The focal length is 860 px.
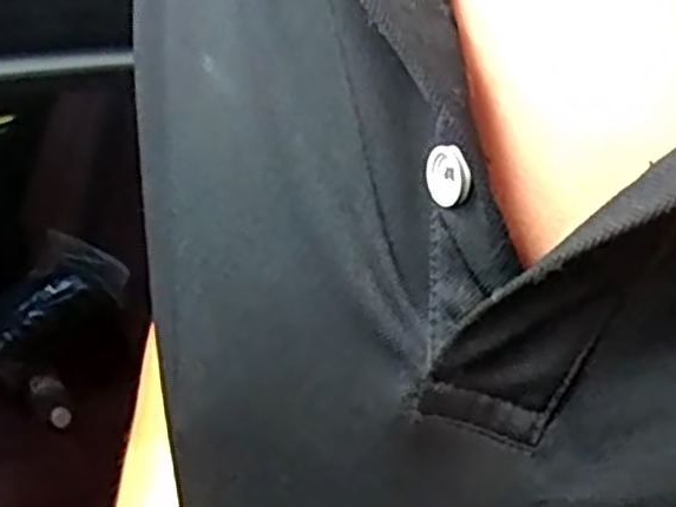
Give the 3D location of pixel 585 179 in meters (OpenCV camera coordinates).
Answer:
(0.046, -0.014, 0.163)

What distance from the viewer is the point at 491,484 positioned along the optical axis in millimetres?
172

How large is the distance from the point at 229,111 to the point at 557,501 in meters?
0.123

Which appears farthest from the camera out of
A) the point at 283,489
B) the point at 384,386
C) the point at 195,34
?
the point at 195,34

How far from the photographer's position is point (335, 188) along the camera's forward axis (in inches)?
7.49

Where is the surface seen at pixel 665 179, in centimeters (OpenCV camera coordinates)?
(5.0, -1.1, 13.4)

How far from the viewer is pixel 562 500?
16.4 centimetres

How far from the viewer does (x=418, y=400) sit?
0.568ft

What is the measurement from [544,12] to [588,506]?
9.4 cm

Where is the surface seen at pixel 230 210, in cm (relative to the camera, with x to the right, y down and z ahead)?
(-2.7, -1.1, 21.8)

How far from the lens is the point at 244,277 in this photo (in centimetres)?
21.3

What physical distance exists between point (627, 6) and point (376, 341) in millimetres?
80

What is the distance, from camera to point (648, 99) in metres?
0.156

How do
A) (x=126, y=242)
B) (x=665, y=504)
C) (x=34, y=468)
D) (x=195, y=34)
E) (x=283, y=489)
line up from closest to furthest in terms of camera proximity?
1. (x=665, y=504)
2. (x=283, y=489)
3. (x=195, y=34)
4. (x=34, y=468)
5. (x=126, y=242)

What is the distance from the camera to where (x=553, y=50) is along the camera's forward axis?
16.6 centimetres

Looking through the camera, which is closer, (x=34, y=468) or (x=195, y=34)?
(x=195, y=34)

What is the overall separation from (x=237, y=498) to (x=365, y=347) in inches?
2.65

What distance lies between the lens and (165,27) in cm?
26.2

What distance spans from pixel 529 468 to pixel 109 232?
184.9 cm

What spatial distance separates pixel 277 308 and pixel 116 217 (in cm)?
180.5

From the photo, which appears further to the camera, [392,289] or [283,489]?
[283,489]

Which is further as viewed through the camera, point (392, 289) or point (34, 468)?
point (34, 468)

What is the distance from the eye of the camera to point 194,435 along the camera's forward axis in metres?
0.234
